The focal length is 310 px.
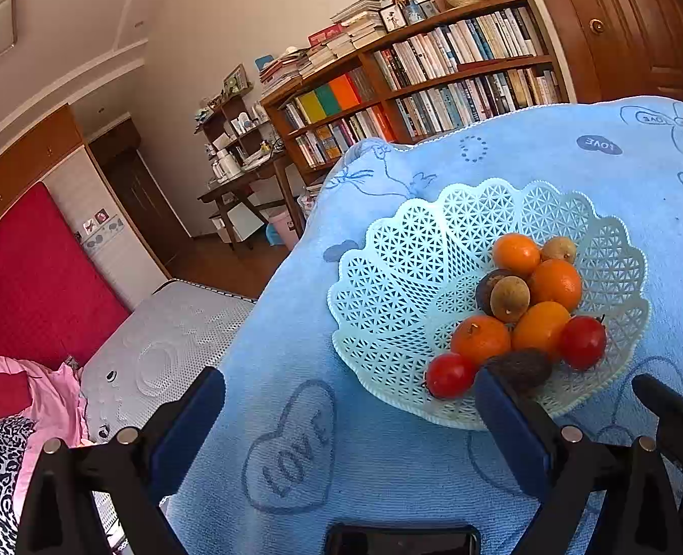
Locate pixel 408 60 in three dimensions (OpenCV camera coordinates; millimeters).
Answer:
(297, -975, 1124)

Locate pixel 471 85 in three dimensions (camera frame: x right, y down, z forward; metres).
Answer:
(0.541, -0.813, 1.045)

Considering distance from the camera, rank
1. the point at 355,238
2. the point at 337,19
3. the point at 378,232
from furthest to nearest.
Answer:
the point at 337,19
the point at 355,238
the point at 378,232

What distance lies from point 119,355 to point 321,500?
6.102 ft

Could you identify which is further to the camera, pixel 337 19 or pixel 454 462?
pixel 337 19

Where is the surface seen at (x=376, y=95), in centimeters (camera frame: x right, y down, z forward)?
(16.6, -88.0, 131.6)

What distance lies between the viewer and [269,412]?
0.160m

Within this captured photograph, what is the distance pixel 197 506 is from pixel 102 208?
3.653 m

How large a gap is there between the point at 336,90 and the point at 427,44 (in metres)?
0.603

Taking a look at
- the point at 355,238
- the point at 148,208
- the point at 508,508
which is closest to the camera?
the point at 508,508

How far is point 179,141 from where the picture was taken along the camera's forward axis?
10.611ft

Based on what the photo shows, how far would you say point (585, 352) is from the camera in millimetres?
119

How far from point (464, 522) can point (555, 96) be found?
1326 mm

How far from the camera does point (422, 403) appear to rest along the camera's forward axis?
14.7 centimetres

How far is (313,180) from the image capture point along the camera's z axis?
1.991 m

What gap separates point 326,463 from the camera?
14.5cm

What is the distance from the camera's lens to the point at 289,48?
1361mm

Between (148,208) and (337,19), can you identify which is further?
(148,208)

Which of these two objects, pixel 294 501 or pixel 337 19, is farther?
pixel 337 19

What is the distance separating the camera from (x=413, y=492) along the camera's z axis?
13.2cm

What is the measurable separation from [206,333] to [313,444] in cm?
115.0

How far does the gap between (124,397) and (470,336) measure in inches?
56.42

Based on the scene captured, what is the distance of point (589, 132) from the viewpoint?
1.086ft
